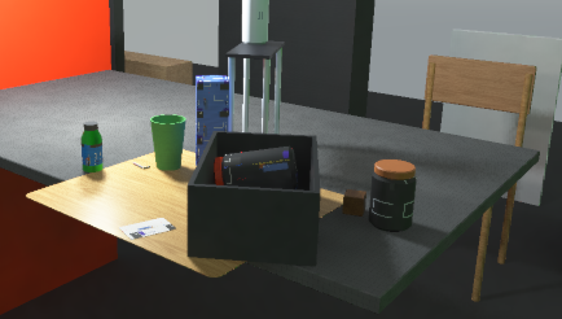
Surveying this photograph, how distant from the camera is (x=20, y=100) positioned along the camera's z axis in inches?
75.18

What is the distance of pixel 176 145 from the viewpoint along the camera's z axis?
1350mm

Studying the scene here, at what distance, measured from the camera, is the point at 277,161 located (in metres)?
1.133

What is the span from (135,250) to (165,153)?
153.3 centimetres

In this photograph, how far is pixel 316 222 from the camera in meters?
0.972

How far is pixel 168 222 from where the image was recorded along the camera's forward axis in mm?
1115

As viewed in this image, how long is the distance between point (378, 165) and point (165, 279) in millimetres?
1636

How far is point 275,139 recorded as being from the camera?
123.8 cm

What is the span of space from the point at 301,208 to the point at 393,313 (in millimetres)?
1595

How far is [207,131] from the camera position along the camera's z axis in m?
1.317

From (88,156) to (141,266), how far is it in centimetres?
140.9

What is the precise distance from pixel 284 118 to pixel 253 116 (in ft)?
0.297

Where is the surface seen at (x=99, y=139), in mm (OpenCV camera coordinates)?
(-386, -42, 1322)

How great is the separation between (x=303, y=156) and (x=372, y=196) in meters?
0.174

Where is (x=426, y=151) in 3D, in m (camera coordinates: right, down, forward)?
(0.348, -0.021, 1.586)

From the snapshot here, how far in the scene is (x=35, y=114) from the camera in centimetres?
175.9

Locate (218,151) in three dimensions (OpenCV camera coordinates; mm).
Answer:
(-123, -16, 1250)

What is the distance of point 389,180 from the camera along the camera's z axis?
110.4 cm
